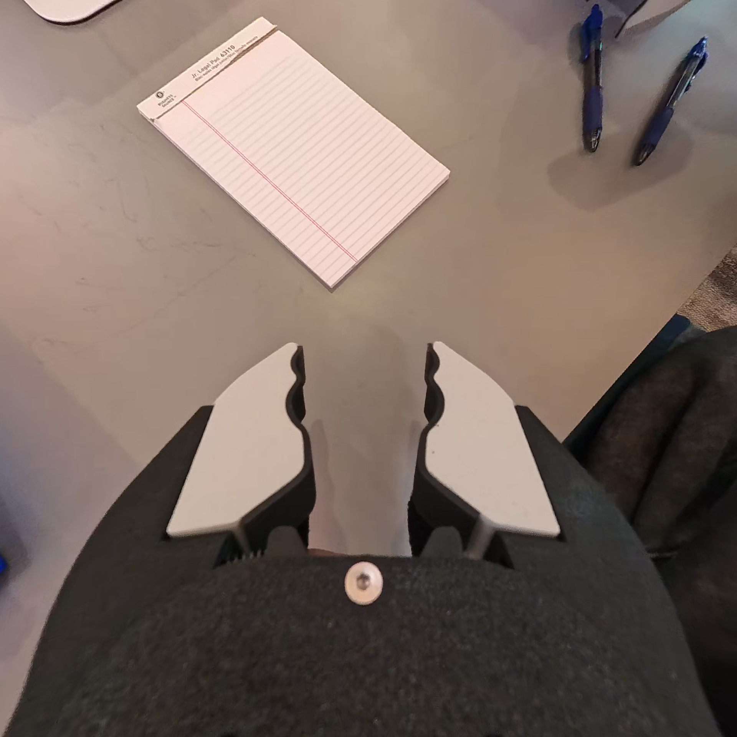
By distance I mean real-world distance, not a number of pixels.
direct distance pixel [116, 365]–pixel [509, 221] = 0.293 meters
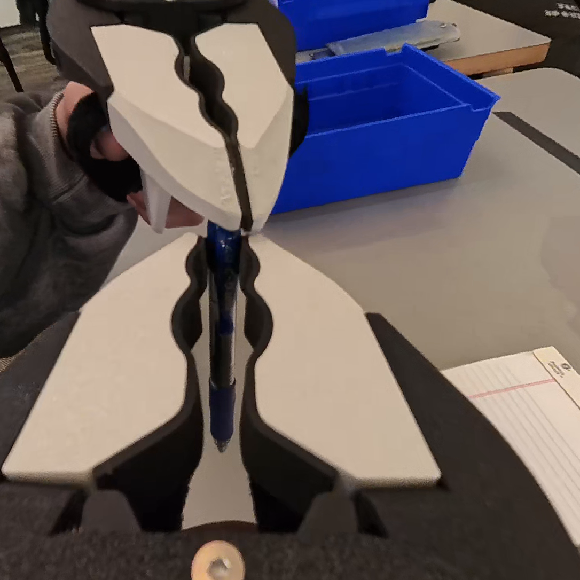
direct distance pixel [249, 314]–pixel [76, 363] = 0.040 meters
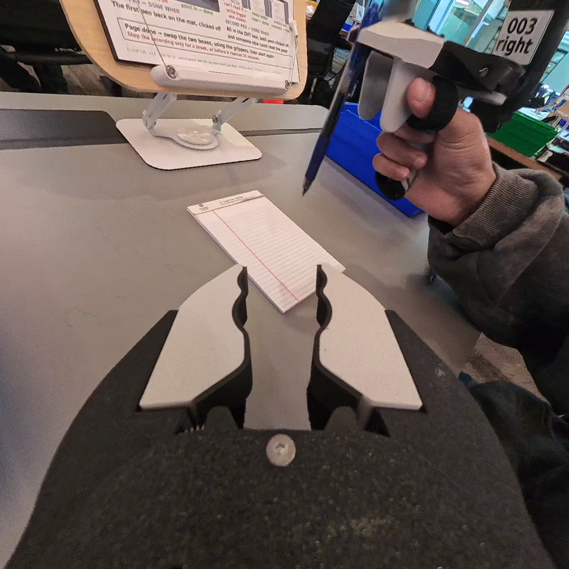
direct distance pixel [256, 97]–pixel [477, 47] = 7.203 meters
